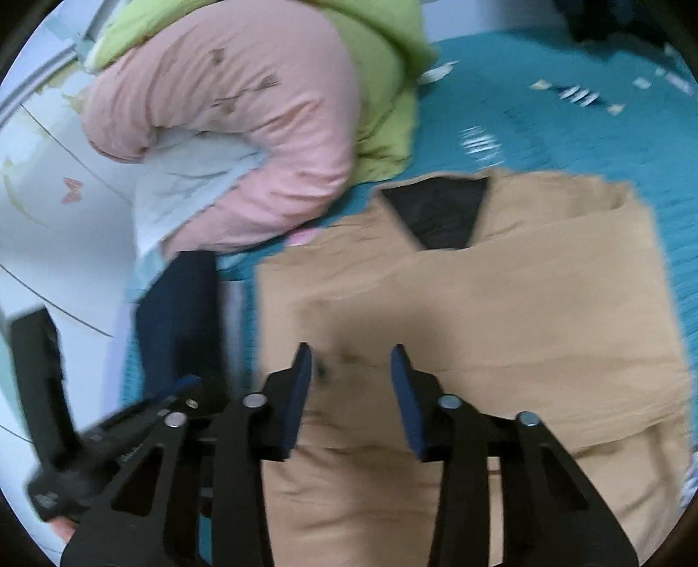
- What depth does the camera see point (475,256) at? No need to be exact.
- Looks like 10 inches.
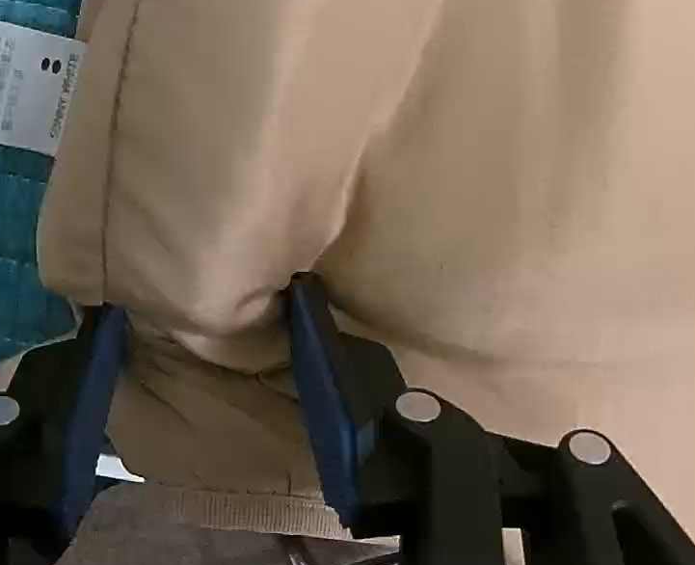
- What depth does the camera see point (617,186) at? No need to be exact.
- Looks like 4 inches.
